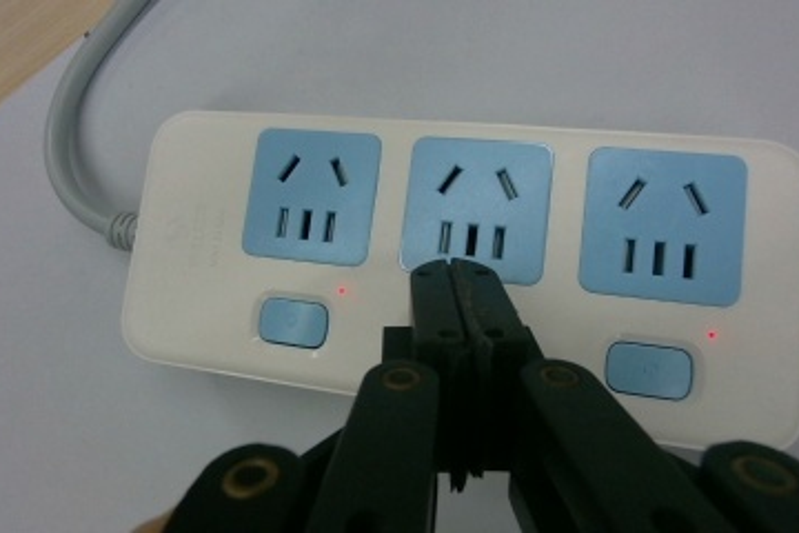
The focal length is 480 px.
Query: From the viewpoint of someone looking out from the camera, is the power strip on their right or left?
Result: right
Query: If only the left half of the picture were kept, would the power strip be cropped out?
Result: yes
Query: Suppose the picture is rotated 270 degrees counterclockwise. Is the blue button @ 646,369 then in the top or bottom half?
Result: bottom
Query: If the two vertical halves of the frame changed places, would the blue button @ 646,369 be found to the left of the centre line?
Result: yes
